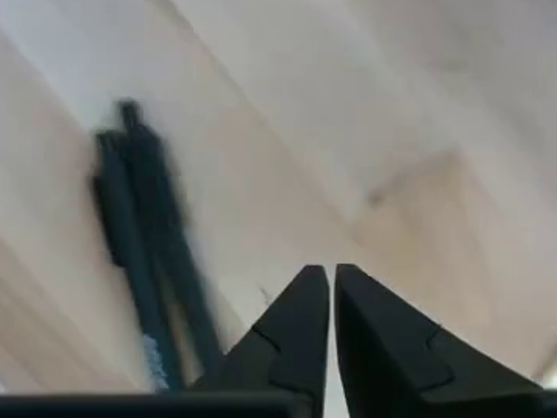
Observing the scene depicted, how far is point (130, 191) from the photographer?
159 millimetres

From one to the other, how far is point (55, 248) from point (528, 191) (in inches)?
6.07

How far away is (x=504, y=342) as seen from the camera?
16.9 cm

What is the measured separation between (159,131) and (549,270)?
0.446 ft

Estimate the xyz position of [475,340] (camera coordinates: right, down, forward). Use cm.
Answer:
(6.6, 4.4, 16.9)

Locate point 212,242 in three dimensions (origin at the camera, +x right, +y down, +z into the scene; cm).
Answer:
(-2.1, 1.1, 16.4)

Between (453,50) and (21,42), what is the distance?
0.441ft

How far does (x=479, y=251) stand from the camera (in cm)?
16.5

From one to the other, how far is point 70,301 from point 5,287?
2.1 centimetres

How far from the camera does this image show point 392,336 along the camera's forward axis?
7.2 cm

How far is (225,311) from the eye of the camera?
16.6 cm

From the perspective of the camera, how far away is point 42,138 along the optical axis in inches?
6.29

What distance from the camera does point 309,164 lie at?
16.1cm

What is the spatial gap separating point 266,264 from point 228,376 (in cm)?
10.3

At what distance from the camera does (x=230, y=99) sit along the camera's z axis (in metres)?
0.159

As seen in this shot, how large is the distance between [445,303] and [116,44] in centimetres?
13.4

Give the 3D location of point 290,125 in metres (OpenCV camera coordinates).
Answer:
(0.004, -0.026, 0.160)

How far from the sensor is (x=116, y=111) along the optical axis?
0.521 ft
